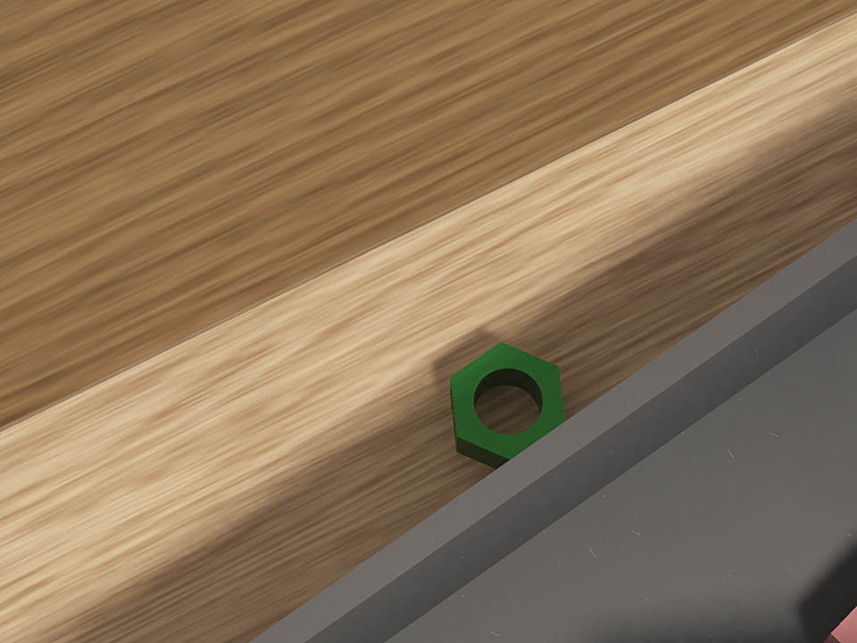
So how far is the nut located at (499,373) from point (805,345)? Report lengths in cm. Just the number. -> 9.4
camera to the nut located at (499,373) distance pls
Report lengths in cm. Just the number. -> 75.2
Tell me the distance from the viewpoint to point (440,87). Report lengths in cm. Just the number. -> 165.1
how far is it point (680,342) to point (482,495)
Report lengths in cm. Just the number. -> 6.9
